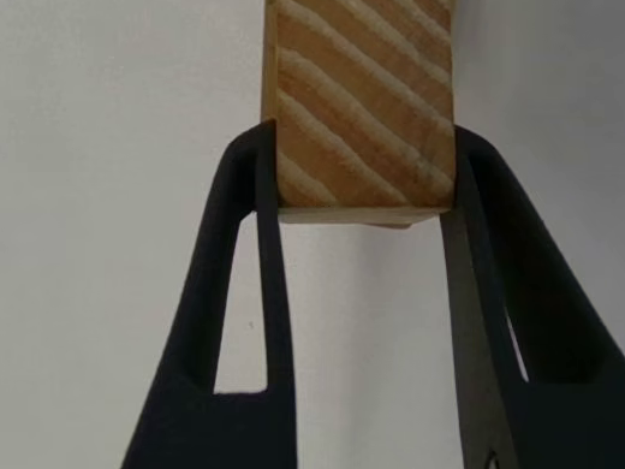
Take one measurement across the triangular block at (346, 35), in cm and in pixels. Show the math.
True size ≈ 2.6 cm
Opposite edges: (265, 30), (451, 43)
Apparent size = √((451 - 265)² + (43 - 30)²) = 186 px
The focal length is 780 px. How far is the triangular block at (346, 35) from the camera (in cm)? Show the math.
Depth = focal length · true size / apparent size = 780 · 2.6 / 186 = 10.9 cm
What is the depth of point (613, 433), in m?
0.072
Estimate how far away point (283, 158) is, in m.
0.108
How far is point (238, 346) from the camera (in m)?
0.221
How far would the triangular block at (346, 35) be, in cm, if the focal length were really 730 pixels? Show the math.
Depth = focal length · true size / apparent size = 730 · 2.6 / 186 = 10.2 cm
